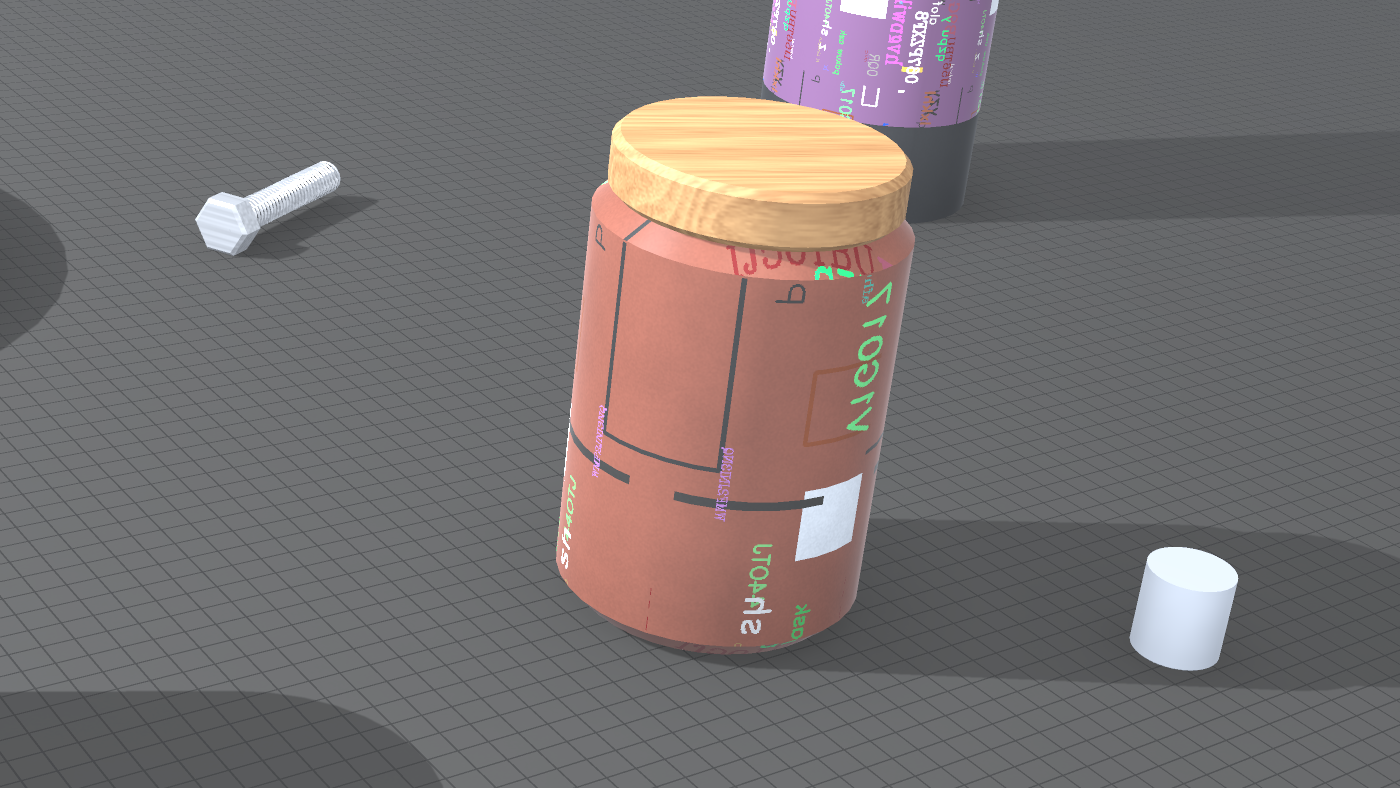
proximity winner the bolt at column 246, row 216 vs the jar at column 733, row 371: The jar
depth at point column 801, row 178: 54.4cm
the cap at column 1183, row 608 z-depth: 60.0cm
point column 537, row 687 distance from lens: 56.3cm
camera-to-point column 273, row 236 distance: 81.2cm
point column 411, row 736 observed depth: 53.8cm
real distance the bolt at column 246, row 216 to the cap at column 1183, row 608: 36.0cm
